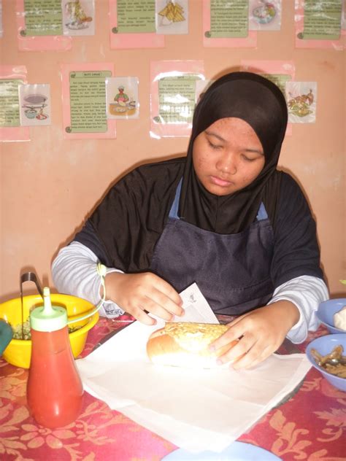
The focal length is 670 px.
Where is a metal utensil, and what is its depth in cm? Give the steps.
Pixel: (38, 286)
Edge pixels: (21, 338), (32, 272)
Apparent span = √((32 - 21)² + (338 - 272)²) = 67 px
Actual span ≈ 10.8 cm
Distance from the camera = focal length · actual span / apparent span = 670 · 10.8 / 67 = 108.0 cm
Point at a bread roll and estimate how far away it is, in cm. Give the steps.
Pixel: (186, 344)
Edge pixels: (147, 347), (236, 341)
Apparent span = √((236 - 147)² + (347 - 341)²) = 89 px
Actual span ≈ 15.0 cm
Distance from the camera = focal length · actual span / apparent span = 670 · 15.0 / 89 = 112.9 cm
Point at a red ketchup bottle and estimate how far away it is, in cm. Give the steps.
Pixel: (52, 369)
Edge pixels: (45, 287), (57, 426)
Apparent span = √((57 - 45)² + (426 - 287)²) = 140 px
Actual span ≈ 19.5 cm
Distance from the camera = focal length · actual span / apparent span = 670 · 19.5 / 140 = 93.3 cm
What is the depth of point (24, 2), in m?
1.89
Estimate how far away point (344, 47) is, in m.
1.92
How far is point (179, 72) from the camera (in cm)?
192.1
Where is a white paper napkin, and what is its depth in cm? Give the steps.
Pixel: (186, 391)
Edge pixels: (79, 369), (280, 400)
Apparent span = √((280 - 79)² + (400 - 369)²) = 203 px
Actual span ≈ 31.3 cm
Distance from the camera = focal length · actual span / apparent span = 670 · 31.3 / 203 = 103.3 cm
